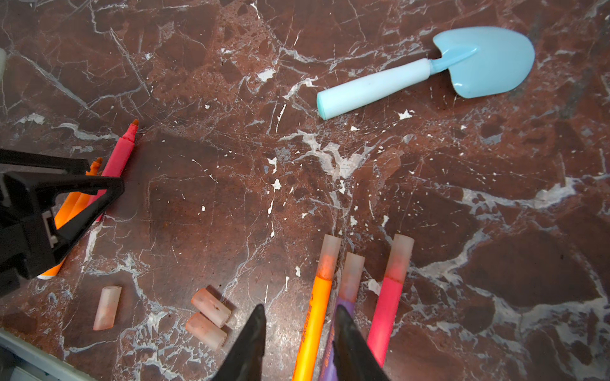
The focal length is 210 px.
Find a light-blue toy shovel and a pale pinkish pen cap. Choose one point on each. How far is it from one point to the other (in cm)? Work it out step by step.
Light-blue toy shovel: at (488, 54), depth ≈ 19.1 cm
Pale pinkish pen cap: at (399, 259), depth ≈ 17.6 cm
Gap across the image ≈ 18.7 cm
Depth gap = 19.1 - 17.6 = 1.5 cm
Straight-line distance = sqrt(gap across the image^2 + depth gap^2) = sqrt(18.7^2 + 1.5^2) = 18.8 cm
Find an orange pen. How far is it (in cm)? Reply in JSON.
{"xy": [322, 283], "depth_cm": 18.1}
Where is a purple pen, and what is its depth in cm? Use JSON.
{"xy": [354, 261], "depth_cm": 18.4}
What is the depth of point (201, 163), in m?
0.24
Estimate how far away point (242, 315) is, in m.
0.20
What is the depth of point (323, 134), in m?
0.22
